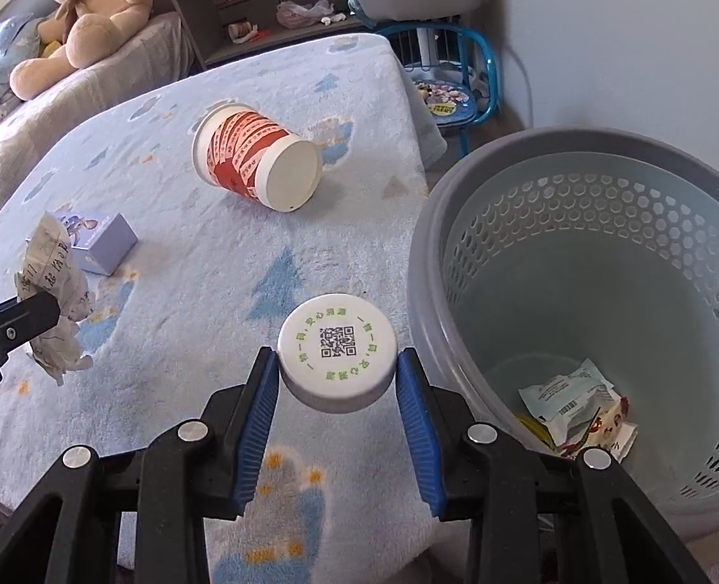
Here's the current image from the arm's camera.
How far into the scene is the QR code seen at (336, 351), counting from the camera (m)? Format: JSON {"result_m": 0.121}
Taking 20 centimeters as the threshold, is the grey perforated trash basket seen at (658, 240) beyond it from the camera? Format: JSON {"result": true}
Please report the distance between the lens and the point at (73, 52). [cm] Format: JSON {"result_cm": 85.9}
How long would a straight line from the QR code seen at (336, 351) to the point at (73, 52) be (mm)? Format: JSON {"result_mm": 1426}
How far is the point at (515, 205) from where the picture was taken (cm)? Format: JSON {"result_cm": 26.3}
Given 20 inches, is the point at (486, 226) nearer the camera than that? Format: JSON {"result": true}
